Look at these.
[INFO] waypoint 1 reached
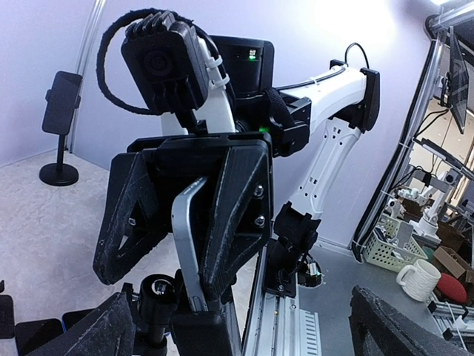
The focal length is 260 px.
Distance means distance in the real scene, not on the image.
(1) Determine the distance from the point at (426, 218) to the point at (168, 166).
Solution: 1332 millimeters.
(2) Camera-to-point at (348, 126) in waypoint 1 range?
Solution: 450 millimeters.
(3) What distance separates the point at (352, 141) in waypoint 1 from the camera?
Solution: 463 millimeters.
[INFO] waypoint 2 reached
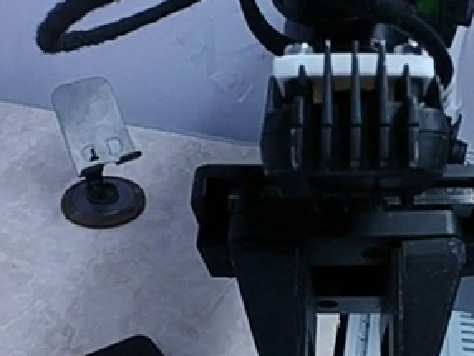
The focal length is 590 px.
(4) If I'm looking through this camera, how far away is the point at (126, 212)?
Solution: 618 millimeters.
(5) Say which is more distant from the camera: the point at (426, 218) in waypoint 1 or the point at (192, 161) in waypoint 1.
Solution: The point at (426, 218) in waypoint 1.
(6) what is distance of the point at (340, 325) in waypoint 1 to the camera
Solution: 423 millimeters.
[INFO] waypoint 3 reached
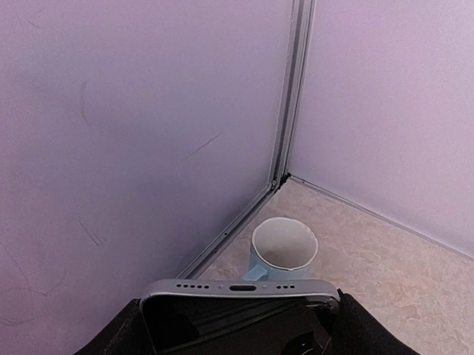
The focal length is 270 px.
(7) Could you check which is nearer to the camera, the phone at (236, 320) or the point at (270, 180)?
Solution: The phone at (236, 320).
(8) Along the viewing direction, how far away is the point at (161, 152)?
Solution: 294 millimeters.
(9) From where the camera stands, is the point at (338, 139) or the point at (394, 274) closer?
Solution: The point at (394, 274).
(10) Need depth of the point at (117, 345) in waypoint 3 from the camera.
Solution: 63 millimeters.
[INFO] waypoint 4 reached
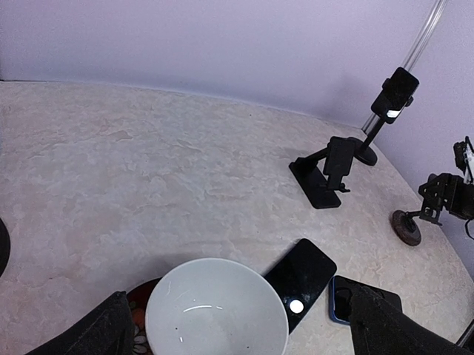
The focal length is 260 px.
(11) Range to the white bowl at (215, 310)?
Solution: 230 millimeters.
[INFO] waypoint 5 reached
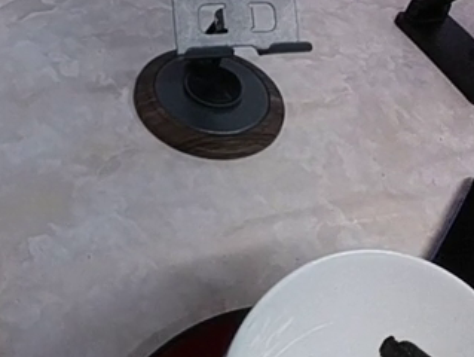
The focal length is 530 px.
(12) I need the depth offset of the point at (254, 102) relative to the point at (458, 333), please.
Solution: 133 millimeters.
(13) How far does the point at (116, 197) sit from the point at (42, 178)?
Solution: 41 millimeters.
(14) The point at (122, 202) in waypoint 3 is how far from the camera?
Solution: 268 millimeters.
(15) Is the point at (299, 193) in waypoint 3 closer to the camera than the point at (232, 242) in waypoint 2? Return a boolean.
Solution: False
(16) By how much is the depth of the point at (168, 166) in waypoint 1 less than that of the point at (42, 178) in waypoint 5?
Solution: 103 millimeters.
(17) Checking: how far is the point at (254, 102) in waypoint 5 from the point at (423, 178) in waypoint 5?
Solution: 120 millimeters.
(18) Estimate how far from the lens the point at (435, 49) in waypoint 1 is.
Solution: 523 millimeters.
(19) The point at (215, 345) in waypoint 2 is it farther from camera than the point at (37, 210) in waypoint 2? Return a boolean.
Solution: False
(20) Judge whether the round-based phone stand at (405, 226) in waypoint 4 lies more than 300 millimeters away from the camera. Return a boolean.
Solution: True
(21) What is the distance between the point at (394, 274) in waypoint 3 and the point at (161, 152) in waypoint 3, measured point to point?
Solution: 427 millimeters.
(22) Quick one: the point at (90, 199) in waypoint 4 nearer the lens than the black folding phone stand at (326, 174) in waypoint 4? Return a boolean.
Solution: True
